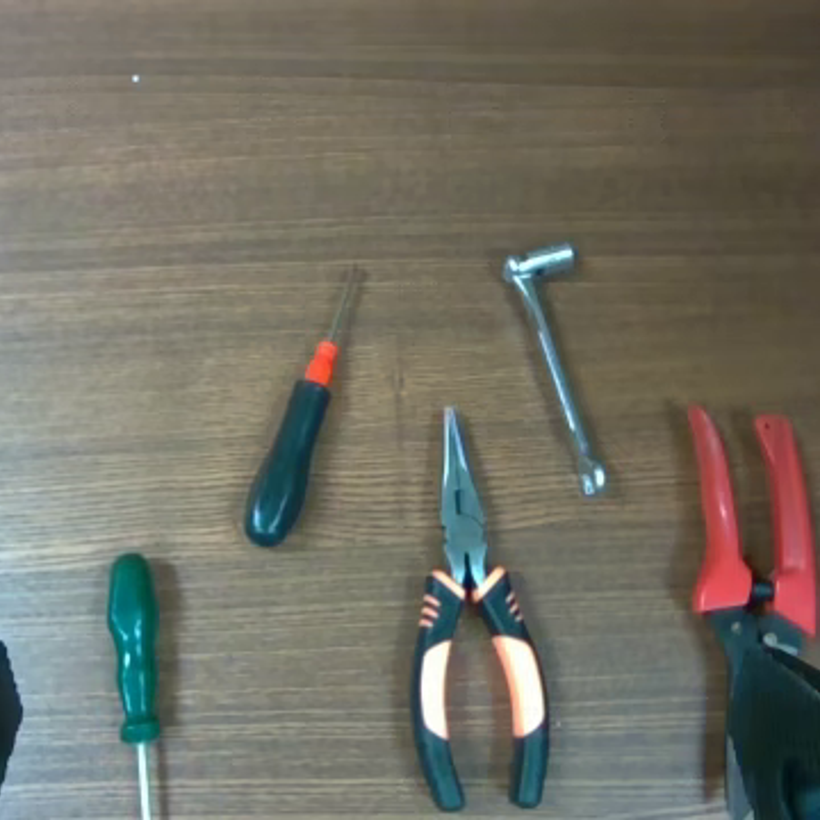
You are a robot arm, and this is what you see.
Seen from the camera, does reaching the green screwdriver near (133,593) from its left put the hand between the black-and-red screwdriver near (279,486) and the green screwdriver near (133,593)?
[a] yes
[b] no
b
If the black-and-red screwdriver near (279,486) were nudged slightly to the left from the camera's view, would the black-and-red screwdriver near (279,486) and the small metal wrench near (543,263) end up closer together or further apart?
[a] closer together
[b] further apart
b
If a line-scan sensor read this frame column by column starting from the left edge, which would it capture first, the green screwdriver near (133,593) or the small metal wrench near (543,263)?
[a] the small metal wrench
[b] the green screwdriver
b
